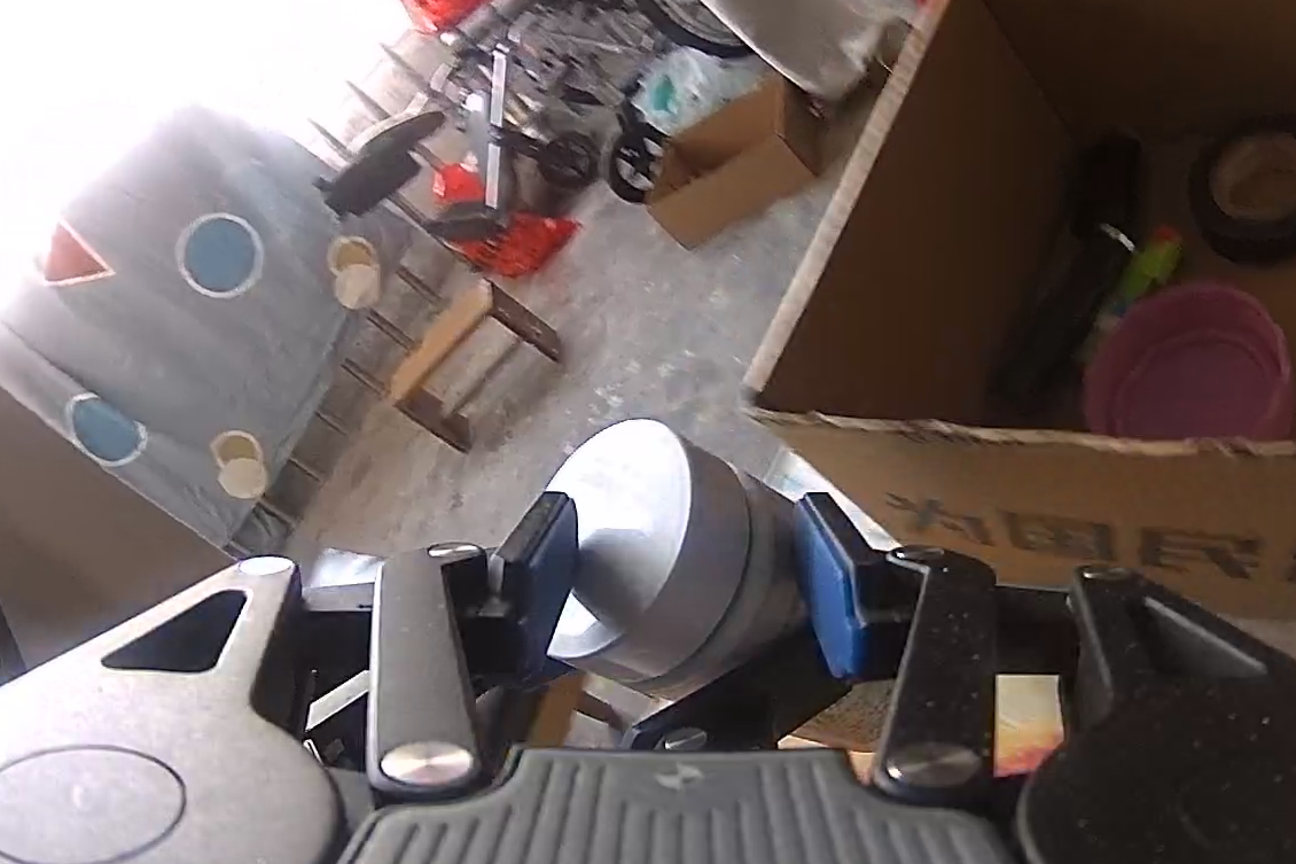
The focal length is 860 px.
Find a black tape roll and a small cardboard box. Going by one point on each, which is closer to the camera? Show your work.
Black tape roll: at (1271, 178), depth ≈ 27.6 cm
Small cardboard box: at (755, 152), depth ≈ 147.1 cm
Comparison: 27.6 < 147.1
Answer: black tape roll
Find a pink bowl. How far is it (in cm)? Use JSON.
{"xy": [1194, 364], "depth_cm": 25.8}
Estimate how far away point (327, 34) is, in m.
2.180
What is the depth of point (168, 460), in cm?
195.2
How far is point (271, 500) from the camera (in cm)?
212.7
